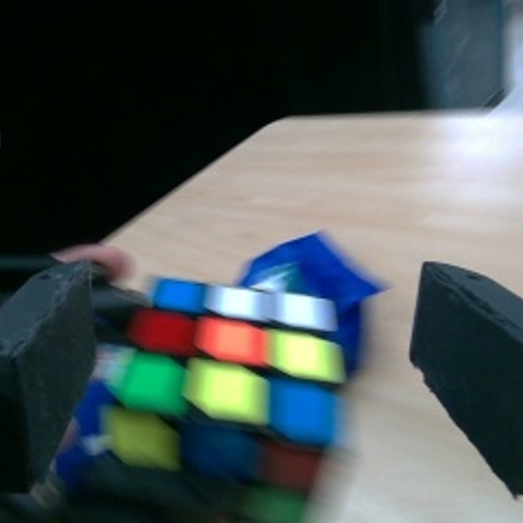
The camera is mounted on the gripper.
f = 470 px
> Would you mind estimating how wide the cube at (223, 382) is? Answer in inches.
0.8 inches
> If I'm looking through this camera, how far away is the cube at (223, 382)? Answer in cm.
11.7 centimetres
